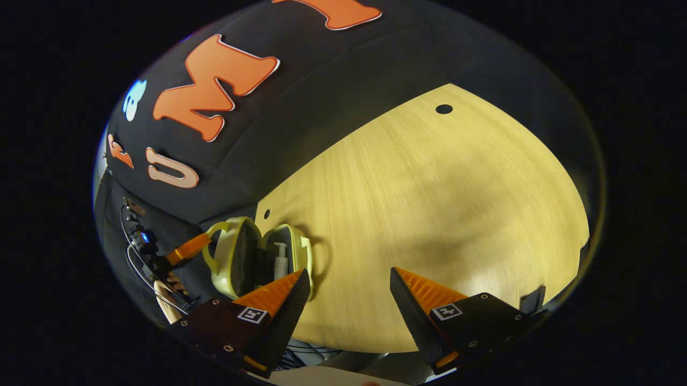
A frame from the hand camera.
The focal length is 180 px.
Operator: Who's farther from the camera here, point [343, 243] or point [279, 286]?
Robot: Point [343, 243]
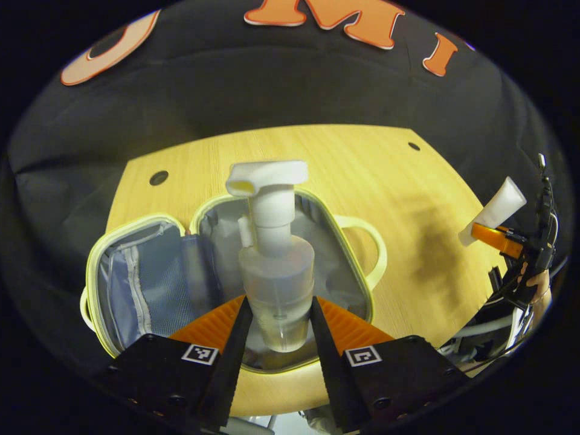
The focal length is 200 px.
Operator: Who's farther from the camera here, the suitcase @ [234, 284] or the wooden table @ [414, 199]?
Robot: The wooden table
